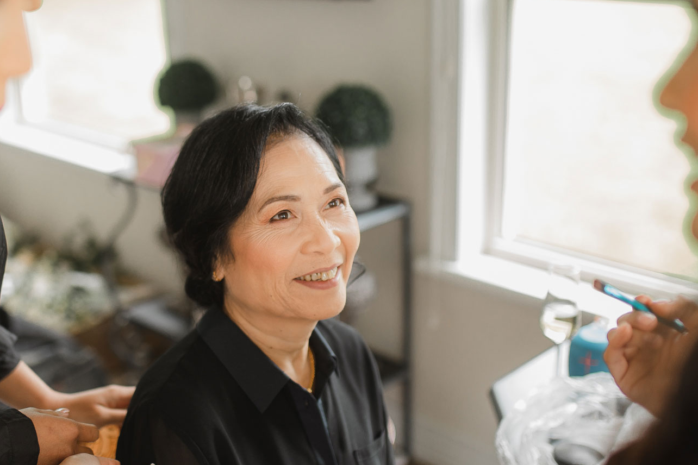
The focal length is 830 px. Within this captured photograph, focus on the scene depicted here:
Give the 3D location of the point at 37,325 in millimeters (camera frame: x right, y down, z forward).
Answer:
(-1090, 326, 2809)

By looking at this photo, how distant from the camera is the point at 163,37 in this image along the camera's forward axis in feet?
11.4

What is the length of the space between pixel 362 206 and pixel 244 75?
83cm

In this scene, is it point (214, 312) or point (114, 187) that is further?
point (114, 187)

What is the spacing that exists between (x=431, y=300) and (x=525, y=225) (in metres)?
0.37

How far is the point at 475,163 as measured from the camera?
8.14 ft

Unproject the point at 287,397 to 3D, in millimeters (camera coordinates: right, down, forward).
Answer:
(-94, 252, 1259)

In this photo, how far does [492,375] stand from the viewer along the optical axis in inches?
102

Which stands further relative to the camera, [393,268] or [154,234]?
[154,234]

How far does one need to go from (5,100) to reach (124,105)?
3.31 m

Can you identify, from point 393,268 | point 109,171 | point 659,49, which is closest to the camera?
point 659,49

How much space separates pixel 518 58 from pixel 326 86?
0.62m

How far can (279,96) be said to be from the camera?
2.82 m

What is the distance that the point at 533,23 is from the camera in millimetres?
2364

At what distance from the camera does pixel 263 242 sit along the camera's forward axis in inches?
47.3

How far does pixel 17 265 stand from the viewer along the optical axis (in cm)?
372

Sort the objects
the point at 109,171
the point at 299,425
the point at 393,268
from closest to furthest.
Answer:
1. the point at 299,425
2. the point at 393,268
3. the point at 109,171

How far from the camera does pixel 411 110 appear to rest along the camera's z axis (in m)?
2.49

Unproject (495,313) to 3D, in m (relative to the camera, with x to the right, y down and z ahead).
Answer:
(0.43, 0.24, 2.51)

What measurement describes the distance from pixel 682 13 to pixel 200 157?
1.47 m

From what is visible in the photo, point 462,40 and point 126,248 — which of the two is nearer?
point 462,40

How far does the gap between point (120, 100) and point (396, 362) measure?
1.91 meters

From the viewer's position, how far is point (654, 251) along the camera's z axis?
2.35 m
